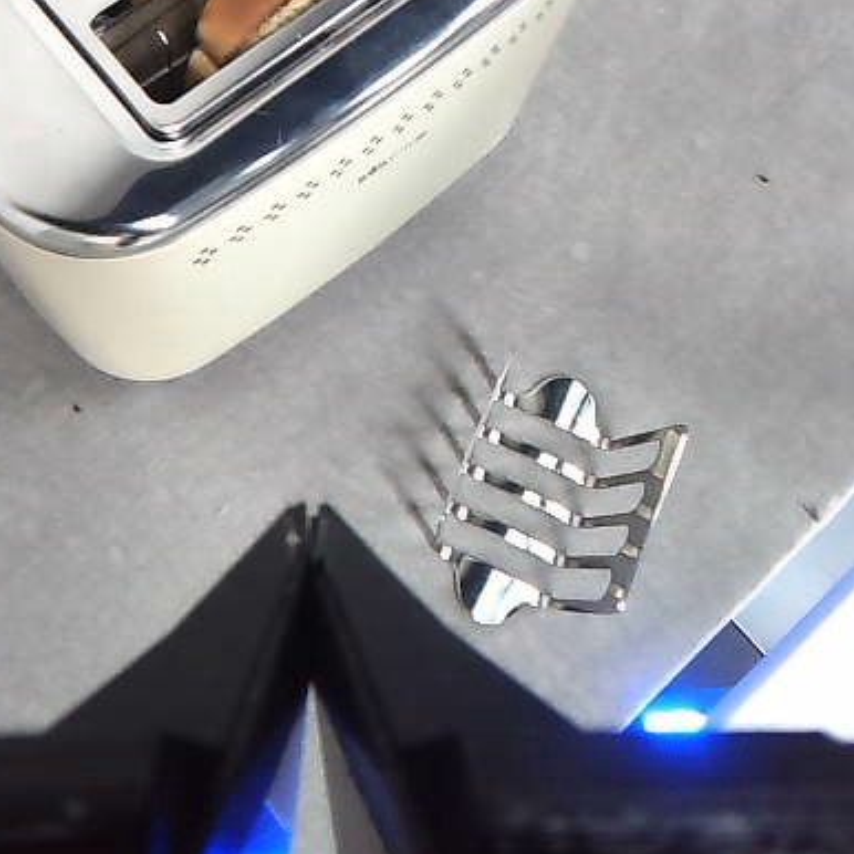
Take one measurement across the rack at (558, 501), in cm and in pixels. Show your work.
True span ≈ 11.2 cm
Edge pixels: (494, 625), (596, 401)
Apparent span = √((596 - 494)² + (625 - 401)²) = 246 px
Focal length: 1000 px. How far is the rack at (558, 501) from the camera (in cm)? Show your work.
Distance from the camera = focal length × true span / apparent span = 1000 × 11.2 / 246 = 45.5 cm
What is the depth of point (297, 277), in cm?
41.7
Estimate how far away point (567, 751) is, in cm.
5.6
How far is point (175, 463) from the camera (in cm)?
44.5
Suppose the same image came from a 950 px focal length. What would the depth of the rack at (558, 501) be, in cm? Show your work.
Distance from the camera = focal length × true span / apparent span = 950 × 11.2 / 246 = 43.3 cm
